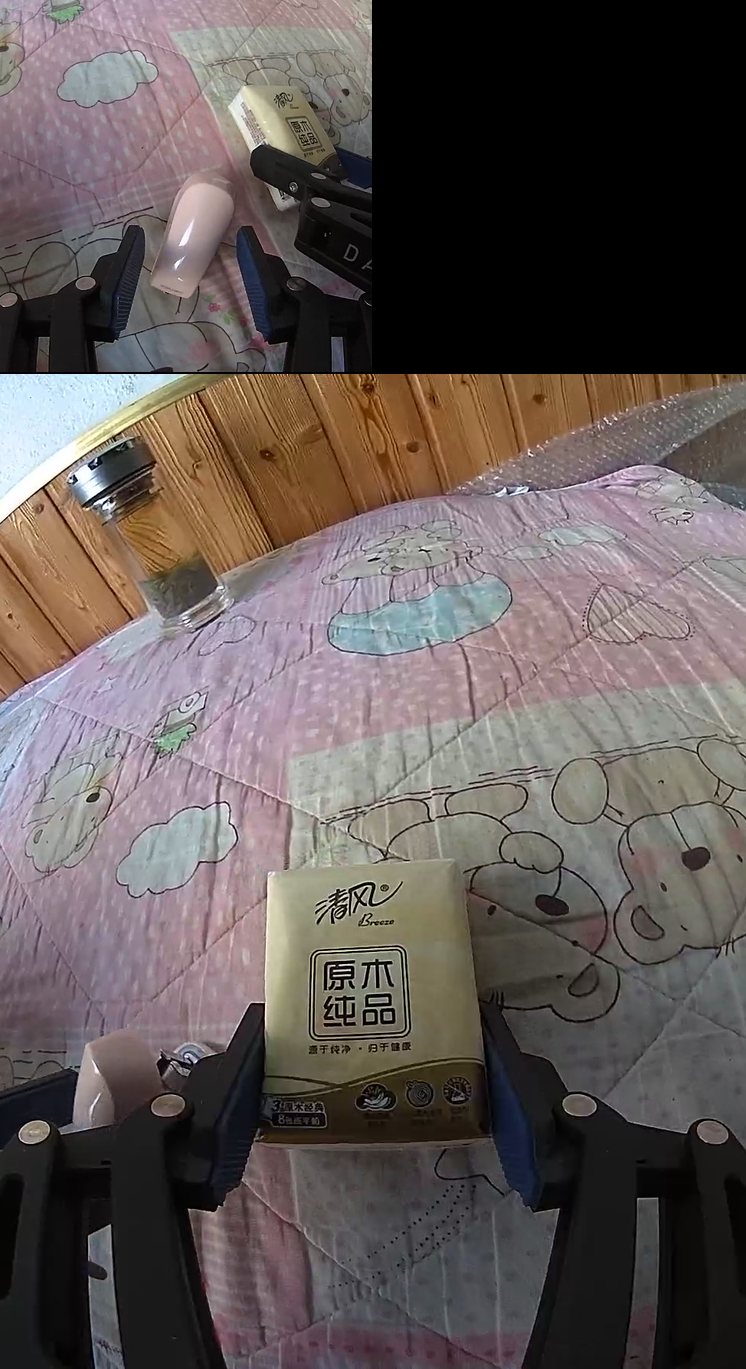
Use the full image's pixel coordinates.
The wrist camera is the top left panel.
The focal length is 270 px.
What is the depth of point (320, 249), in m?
0.087
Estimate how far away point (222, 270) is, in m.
0.132
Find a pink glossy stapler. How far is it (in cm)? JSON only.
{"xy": [194, 233], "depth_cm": 12.0}
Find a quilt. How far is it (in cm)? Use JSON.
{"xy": [104, 118], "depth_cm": 15.4}
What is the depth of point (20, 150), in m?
0.137
